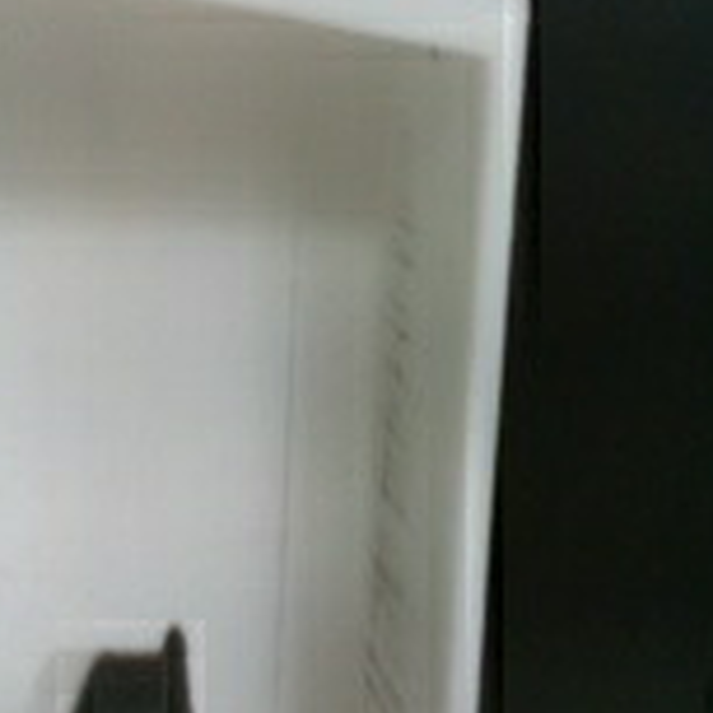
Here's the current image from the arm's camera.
The 3D distance between point (692, 449) and point (692, 650) comes to 0.05 m.
Of point (673, 552) and point (440, 645), the shallower in depth is point (440, 645).
Along the camera's viewing axis, point (640, 603) is 0.28 m out.
Along the camera's viewing axis, point (692, 449) is 0.28 m out.
Point (692, 650) has a depth from the camera of 0.30 m.
Measured from the camera, point (682, 239) is 0.26 m away.
Measured in 3D, the distance from point (640, 603) to point (673, 552) is 0.02 m.
Point (678, 645) lies at a distance from point (440, 645) of about 0.24 m.
